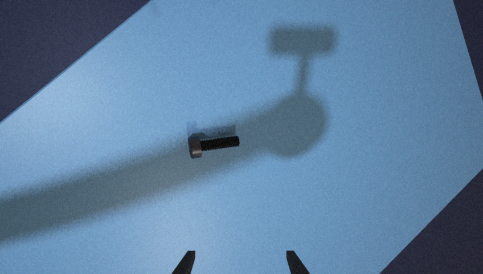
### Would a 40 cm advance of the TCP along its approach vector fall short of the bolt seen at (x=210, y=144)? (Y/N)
N.

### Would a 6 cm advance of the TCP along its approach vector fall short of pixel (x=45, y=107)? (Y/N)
Y.

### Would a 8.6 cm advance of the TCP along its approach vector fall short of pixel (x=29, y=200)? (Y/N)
Y.

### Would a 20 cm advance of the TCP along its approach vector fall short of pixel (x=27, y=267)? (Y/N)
N.

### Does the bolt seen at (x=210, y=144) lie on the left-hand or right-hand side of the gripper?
left

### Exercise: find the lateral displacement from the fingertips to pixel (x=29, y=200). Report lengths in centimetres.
left: 25.6

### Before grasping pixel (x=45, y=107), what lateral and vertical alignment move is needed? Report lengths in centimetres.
left: 22.4; up: 10.4

